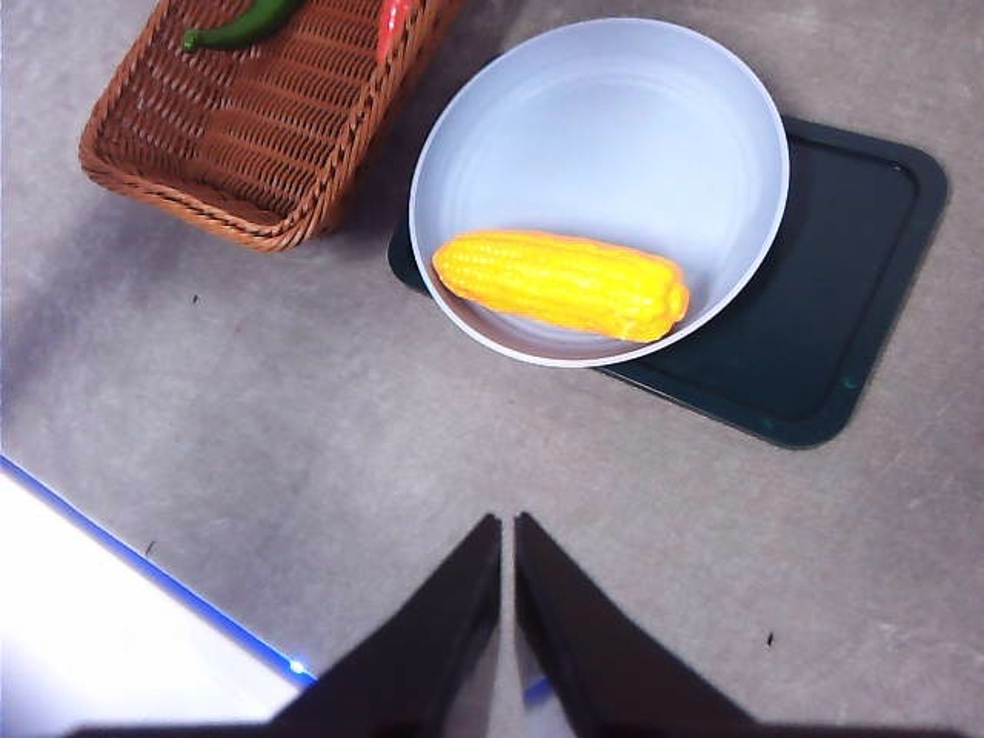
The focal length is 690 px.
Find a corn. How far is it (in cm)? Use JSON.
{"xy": [612, 291], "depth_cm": 32.2}
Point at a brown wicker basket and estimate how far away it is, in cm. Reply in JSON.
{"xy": [243, 142], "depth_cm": 46.5}
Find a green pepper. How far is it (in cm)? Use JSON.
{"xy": [254, 26], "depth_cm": 46.8}
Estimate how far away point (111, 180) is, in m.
0.421
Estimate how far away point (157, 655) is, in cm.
39.4
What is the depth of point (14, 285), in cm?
50.7
